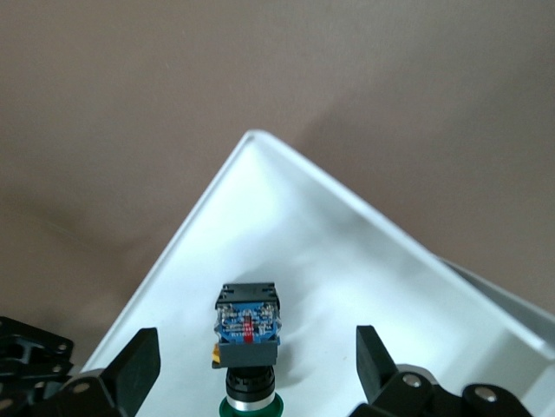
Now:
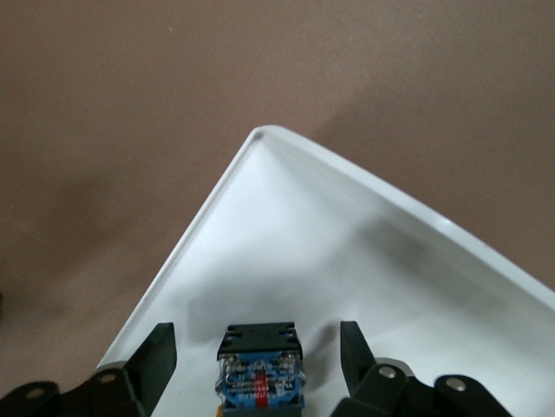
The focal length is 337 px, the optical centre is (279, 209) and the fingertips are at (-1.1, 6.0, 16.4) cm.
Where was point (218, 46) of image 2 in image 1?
[207, 77]
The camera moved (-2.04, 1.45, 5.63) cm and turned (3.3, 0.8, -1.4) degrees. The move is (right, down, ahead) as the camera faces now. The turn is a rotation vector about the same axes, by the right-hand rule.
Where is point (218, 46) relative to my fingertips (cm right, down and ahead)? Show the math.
Match in image 1: (207, 77)
Lens distortion: small
Without the rotation = (207, 77) rotated by (-3.3, -0.8, 1.4) degrees = (207, 97)
Disparity in y = 97 - 46 = 51 px
Pixels from centre = 97 - 209 = -112 px
Depth = (focal length * move down - pixels from centre * move ahead) / disparity = (337 * 1.45 - (-112) * 5.63) / 51 = (488.65 - (-630.56)) / 51 = 1119.21 / 51 = 21.9 cm
Right of the camera ≈ -4.0 cm
Down from the camera ≈ -10.8 cm
From the fingertips = (right, down, depth) - fingertips = (-4.0, -10.8, 21.9) - (-1.1, 6.0, 16.4) = (-2.9, -16.8, 5.5) cm
Between the fingers? no
